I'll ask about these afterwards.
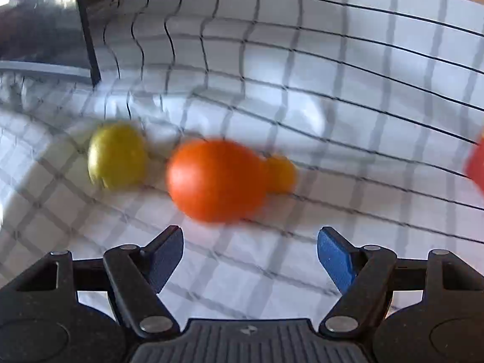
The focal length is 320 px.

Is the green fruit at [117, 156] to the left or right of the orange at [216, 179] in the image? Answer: left
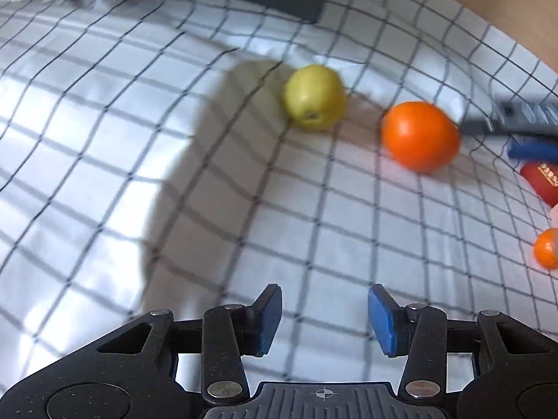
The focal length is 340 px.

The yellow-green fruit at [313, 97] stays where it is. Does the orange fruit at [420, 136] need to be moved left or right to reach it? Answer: left
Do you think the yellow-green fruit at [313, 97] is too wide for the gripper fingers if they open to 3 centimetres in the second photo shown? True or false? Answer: true
